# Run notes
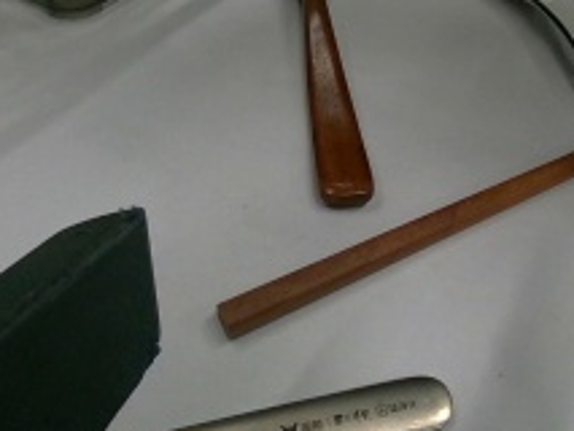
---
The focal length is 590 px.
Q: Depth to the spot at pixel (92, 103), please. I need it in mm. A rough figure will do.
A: 194 millimeters
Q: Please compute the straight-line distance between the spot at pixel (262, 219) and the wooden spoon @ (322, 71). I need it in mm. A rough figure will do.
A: 60 millimeters
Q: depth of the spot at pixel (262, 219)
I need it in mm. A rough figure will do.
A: 166 millimeters
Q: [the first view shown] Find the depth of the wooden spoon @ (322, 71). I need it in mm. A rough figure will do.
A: 194 millimeters
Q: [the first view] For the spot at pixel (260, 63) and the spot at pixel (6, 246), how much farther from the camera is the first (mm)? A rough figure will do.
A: 47 millimeters
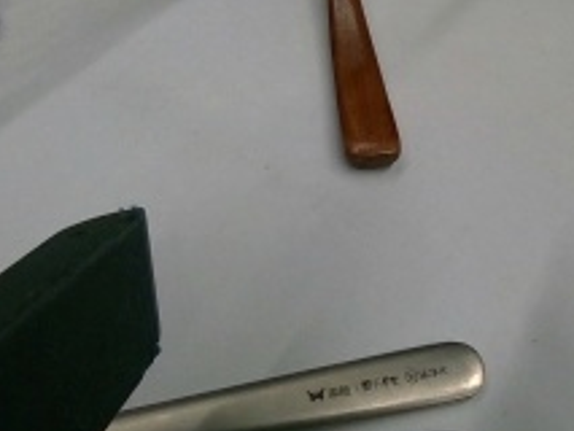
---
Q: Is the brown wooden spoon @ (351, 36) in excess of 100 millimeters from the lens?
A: yes
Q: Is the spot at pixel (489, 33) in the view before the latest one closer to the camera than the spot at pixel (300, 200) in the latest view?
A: no
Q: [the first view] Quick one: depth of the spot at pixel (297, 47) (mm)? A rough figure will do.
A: 214 millimeters
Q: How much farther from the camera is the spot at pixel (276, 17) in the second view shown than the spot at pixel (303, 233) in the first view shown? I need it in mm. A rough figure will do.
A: 36 millimeters
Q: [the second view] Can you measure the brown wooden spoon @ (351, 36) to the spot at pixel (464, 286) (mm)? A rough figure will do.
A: 88 millimeters
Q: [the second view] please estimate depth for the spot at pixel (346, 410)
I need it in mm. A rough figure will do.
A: 120 millimeters
